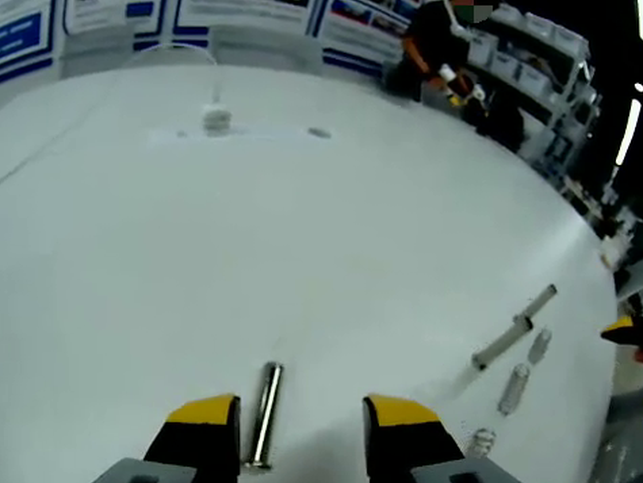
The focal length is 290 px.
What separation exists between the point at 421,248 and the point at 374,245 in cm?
5.9

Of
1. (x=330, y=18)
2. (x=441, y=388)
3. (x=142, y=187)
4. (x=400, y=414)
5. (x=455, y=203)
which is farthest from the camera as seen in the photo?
(x=330, y=18)

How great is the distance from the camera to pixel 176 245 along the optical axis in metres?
0.192

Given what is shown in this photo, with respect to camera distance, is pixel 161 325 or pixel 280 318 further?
pixel 280 318

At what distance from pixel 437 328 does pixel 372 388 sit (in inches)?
3.29

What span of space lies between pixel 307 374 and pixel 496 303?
0.723 ft

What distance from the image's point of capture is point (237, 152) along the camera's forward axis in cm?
31.7

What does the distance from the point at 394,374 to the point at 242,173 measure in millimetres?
235

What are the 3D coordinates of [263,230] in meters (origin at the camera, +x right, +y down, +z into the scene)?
(-0.047, -0.009, 0.231)

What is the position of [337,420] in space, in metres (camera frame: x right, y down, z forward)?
(0.011, 0.098, 0.136)

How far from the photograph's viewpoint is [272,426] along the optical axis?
0.122m

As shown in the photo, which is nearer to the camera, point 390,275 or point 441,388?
point 441,388

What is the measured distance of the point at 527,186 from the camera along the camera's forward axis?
82.1cm

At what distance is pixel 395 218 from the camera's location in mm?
310

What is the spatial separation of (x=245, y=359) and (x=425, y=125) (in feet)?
2.915

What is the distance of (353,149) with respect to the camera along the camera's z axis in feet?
1.400

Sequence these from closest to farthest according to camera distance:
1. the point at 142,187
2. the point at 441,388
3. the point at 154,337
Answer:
the point at 154,337 < the point at 441,388 < the point at 142,187

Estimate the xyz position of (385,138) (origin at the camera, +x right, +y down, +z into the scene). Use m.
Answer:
(0.126, -0.201, 0.528)

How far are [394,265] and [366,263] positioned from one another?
0.095 ft

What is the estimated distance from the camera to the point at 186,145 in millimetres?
302

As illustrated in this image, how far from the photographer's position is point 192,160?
0.924 ft

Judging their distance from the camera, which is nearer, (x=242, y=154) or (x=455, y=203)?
(x=242, y=154)

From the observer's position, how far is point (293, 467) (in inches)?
4.33
